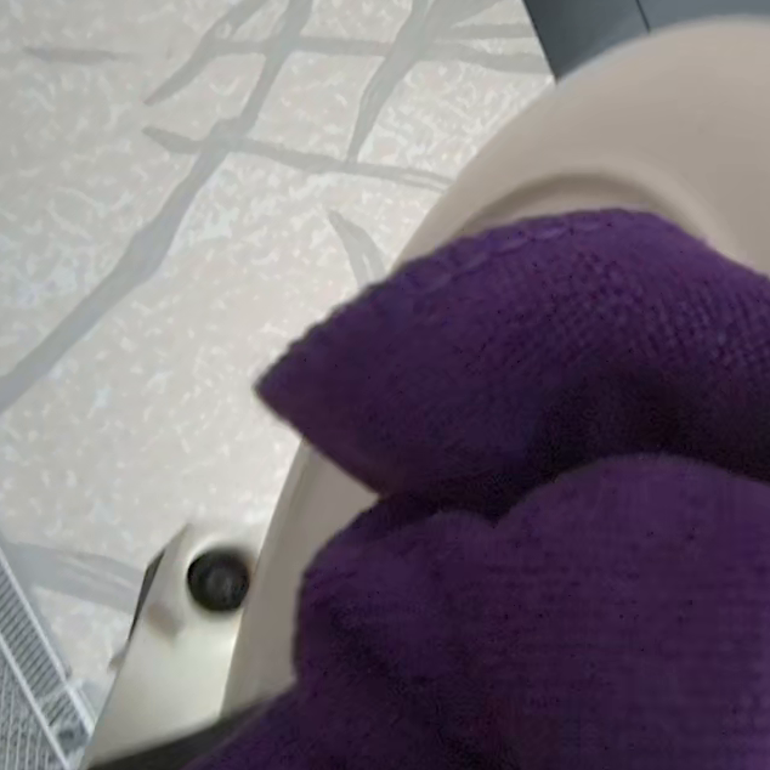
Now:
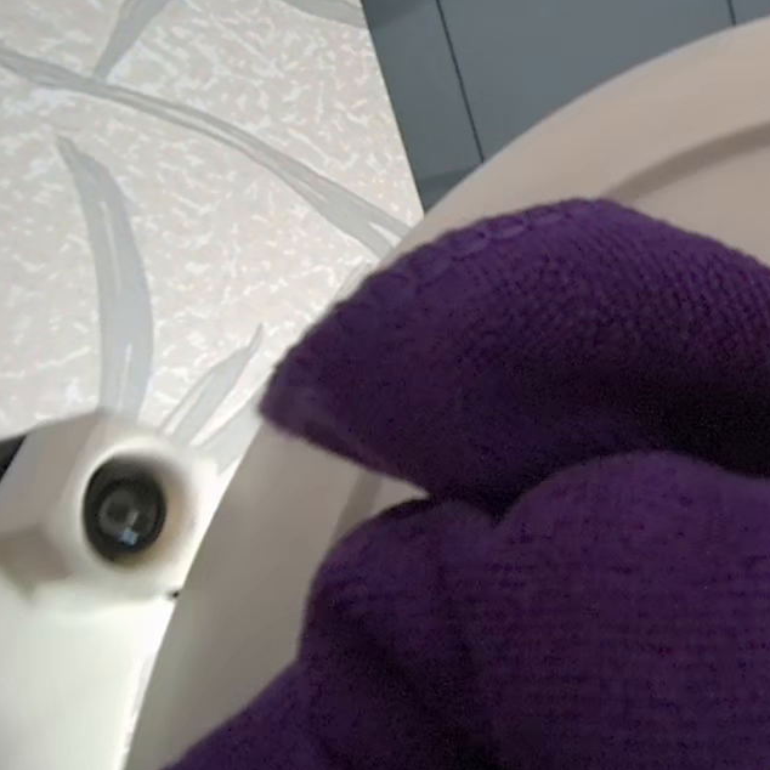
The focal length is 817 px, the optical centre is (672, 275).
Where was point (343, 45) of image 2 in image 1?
[532, 93]
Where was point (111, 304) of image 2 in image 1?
hidden
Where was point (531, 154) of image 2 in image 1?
hidden
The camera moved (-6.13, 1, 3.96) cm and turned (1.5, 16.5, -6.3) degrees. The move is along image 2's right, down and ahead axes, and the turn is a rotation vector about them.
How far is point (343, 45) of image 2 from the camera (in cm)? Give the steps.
Match in image 1: (532, 93)
Lens distortion: small, but non-square pixels can throw off triangulation
Depth by eye ≈ 72.3 cm
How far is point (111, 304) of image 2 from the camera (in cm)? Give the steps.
Match in image 1: hidden, so can't triangulate
Depth by eye ≈ 57.8 cm
